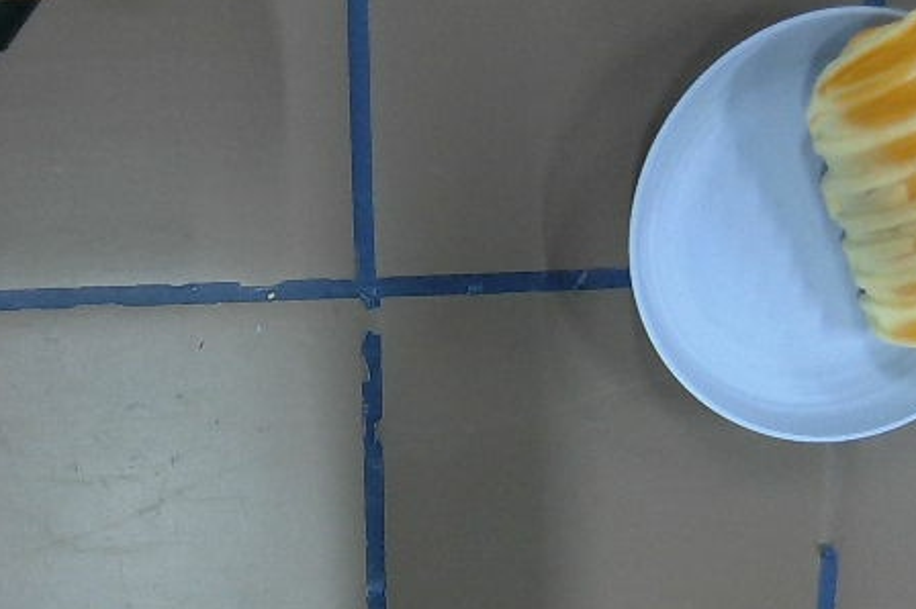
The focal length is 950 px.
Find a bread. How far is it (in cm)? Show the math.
Location: (902, 176)
Endpoints: (890, 23), (890, 342)
Size in the image = 342 − 23 = 319 px
Physical size ≈ 14.3 cm
Distance from the camera = focal length × physical size / size in the image = 950 × 14.3 / 319 = 42.6 cm
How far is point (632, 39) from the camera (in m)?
0.446
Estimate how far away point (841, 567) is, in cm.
50.1
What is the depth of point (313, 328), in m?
0.469
